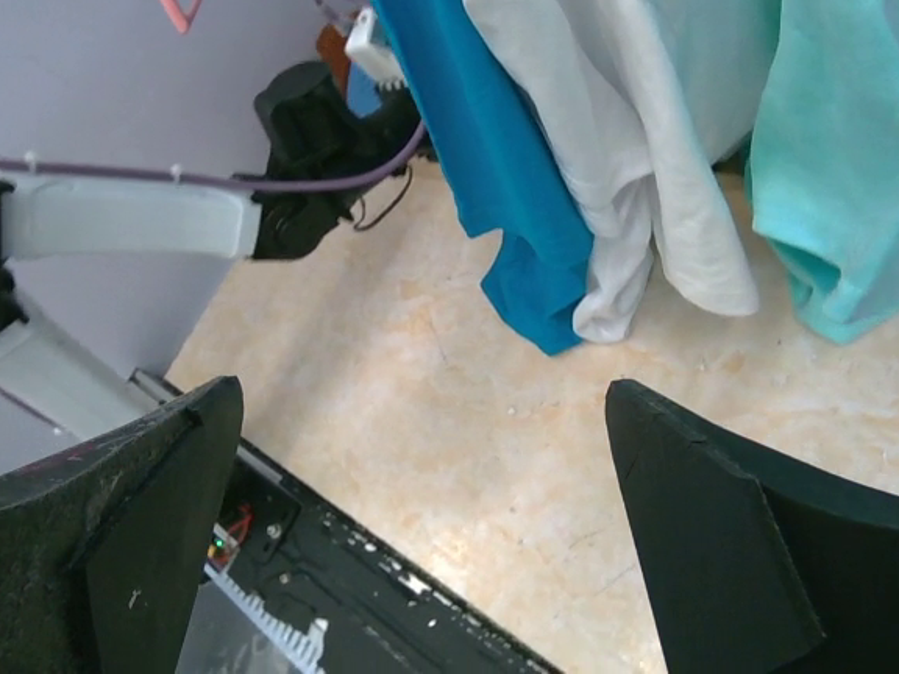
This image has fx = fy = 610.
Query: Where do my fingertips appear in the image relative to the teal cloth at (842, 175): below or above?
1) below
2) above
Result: 1
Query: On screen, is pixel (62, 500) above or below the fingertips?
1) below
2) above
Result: 1
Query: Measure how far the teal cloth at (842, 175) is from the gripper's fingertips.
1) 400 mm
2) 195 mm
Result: 2
